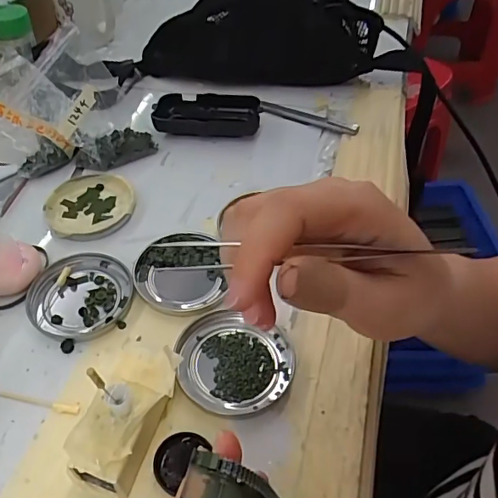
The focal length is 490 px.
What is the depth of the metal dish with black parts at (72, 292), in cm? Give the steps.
Edges: (26, 296), (133, 296)
Actual size ≈ 8.2 cm
Size in pixels = 133 - 26 = 107 px
Distance from the camera = focal length · actual size / size in pixels = 490 · 8.2 / 107 = 37.6 cm
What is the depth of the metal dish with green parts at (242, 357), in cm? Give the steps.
Edges: (178, 364), (295, 364)
Actual size ≈ 7.9 cm
Size in pixels = 295 - 178 = 117 px
Distance from the camera = focal length · actual size / size in pixels = 490 · 7.9 / 117 = 33.1 cm
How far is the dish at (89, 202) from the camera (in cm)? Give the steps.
Edges: (43, 206), (135, 206)
Actual size ≈ 8.3 cm
Size in pixels = 135 - 43 = 92 px
Distance from the camera = focal length · actual size / size in pixels = 490 · 8.3 / 92 = 44.2 cm
